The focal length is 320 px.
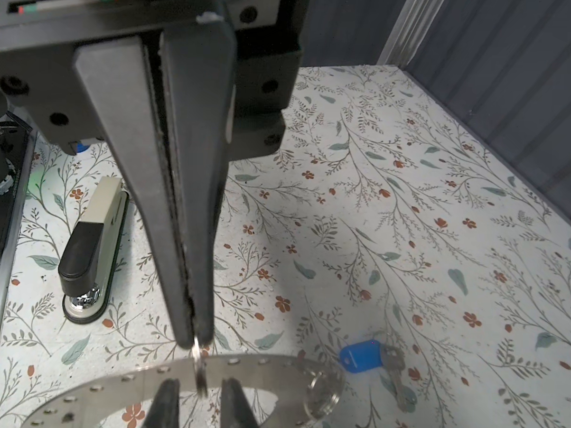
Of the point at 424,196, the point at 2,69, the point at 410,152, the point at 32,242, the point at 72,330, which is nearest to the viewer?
the point at 2,69

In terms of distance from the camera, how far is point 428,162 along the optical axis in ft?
1.863

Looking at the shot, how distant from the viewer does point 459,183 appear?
55.2 centimetres

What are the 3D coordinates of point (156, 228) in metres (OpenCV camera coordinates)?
(-0.034, 0.004, 0.078)

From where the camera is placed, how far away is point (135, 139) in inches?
3.07

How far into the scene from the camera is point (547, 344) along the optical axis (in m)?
0.407

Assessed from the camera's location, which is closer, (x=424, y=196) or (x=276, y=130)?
(x=276, y=130)

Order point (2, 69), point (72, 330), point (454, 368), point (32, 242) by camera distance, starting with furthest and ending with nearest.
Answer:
1. point (454, 368)
2. point (32, 242)
3. point (72, 330)
4. point (2, 69)

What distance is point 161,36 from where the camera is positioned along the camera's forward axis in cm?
8.5

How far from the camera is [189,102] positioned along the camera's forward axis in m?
0.083

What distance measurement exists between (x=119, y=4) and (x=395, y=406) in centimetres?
34.4

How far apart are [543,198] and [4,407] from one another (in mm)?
713

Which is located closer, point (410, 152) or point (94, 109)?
point (94, 109)

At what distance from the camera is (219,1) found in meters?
0.096

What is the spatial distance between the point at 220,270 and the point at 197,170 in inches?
10.76

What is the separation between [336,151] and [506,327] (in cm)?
28.1

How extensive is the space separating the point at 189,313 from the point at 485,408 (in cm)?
35.3

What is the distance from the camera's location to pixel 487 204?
0.534 metres

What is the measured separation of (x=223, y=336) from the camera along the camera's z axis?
30.0 centimetres

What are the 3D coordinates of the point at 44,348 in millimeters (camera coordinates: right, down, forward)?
(-211, 113, 239)

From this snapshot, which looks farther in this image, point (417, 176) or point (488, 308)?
point (417, 176)

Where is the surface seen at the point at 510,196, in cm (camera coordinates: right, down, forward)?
(30.7, -2.4, 56.0)

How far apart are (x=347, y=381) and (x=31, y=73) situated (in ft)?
1.057
